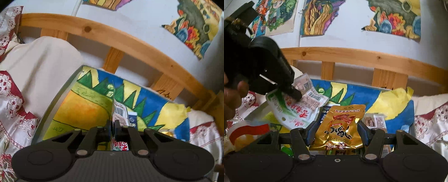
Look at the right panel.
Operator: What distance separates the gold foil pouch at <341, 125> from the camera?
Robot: 13.7 centimeters
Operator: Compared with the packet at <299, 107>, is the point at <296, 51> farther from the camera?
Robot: yes
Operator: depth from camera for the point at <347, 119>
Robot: 14.6 centimeters
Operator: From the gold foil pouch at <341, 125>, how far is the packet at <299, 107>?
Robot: 10.7 centimeters
